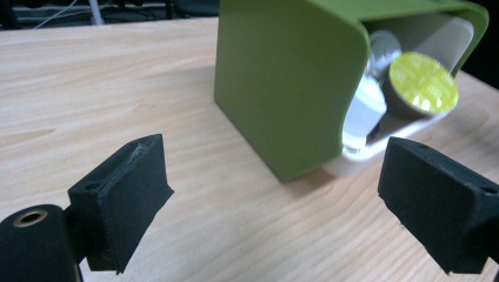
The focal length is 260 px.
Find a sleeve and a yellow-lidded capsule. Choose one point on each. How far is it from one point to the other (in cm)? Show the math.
Sleeve: at (283, 76), depth ≈ 16.4 cm
Yellow-lidded capsule: at (425, 86), depth ≈ 18.1 cm
Gap across the image ≈ 10.4 cm
Depth gap = 18.1 - 16.4 = 1.7 cm
Distance = √(gap across the image² + depth gap²) = √(10.4² + 1.7²) = 10.5 cm
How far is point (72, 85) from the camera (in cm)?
25.2
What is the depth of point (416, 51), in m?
0.215
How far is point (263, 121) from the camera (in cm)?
19.9
